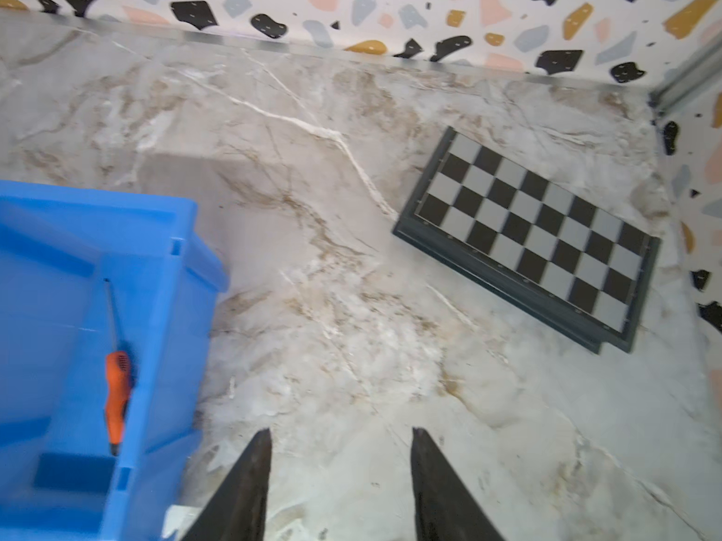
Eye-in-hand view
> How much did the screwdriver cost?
I can't tell its price from the photo.
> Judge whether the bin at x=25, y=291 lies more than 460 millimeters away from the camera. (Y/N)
N
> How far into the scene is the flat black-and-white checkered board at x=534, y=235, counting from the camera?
328 millimeters
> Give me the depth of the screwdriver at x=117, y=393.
262 millimeters
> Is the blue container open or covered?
Open at the top
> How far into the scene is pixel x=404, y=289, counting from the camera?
337 millimeters
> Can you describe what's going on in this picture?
A marble-patterned surface holds a blue plastic bin with an orange-handled screwdriver inside and, off to the right, a tilted board with a black-and-white checkered pattern. Two dark gripper fingers reach in from the bottom edge, and terrazzo-patterned panels line the back and right side.
